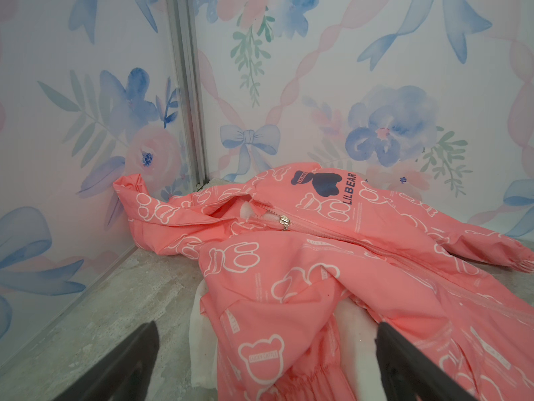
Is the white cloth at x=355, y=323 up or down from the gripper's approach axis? Down
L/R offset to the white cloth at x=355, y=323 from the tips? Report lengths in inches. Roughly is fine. Right by 3 inches
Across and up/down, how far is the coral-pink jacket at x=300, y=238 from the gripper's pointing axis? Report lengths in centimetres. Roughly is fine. Right by 4 centimetres, down by 3 centimetres
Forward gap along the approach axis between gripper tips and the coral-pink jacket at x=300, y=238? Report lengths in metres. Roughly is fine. 0.11 metres
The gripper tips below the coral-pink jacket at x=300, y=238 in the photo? Yes
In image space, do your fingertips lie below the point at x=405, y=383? No
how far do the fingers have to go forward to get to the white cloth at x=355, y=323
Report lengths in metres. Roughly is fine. 0.07 metres
